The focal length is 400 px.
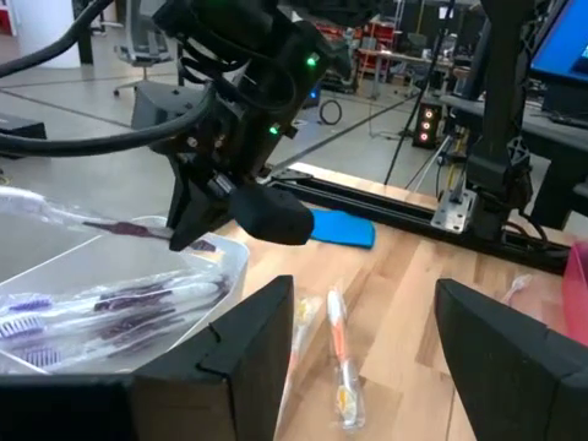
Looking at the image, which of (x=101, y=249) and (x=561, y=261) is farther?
(x=561, y=261)

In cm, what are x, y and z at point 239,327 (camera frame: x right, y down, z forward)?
(-1.0, 2.0, 7.6)

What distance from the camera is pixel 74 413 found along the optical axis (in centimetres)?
3.8

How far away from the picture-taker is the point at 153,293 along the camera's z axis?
0.349 m

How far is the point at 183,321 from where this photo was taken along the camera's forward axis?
0.362 metres

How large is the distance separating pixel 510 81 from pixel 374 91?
204.79 inches

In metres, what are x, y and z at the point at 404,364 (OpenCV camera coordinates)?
(0.109, 0.141, 0.378)

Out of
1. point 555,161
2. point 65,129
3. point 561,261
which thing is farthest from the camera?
point 65,129

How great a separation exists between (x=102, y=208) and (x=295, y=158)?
1.616 metres

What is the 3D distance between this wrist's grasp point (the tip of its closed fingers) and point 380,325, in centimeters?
34.1

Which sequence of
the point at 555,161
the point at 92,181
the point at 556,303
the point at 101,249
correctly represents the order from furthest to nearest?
the point at 92,181 > the point at 555,161 > the point at 556,303 > the point at 101,249

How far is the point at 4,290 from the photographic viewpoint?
312 mm

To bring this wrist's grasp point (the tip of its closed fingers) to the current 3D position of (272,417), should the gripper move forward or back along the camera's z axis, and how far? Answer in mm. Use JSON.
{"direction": "back", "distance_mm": 23}

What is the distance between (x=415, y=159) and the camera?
3796 mm

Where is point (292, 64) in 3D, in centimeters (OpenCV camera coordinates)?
(-0.1, -11.3, 28.8)

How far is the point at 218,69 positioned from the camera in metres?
0.290

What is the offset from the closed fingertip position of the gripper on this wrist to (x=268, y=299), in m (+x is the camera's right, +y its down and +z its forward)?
(-0.025, -0.002, -0.017)

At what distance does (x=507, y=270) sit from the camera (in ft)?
1.795

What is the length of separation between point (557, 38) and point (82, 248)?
0.928 m

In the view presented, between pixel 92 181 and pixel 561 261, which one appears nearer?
pixel 561 261

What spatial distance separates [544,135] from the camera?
759 millimetres

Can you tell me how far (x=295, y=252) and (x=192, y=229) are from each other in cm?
22.8

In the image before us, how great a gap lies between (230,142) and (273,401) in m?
0.238

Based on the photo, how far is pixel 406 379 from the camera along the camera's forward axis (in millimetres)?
361

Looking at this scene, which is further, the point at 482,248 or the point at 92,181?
the point at 92,181

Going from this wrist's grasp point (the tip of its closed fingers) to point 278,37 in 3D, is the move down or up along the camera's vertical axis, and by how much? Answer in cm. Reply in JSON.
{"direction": "up", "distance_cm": 14.9}

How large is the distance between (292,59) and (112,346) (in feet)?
0.846
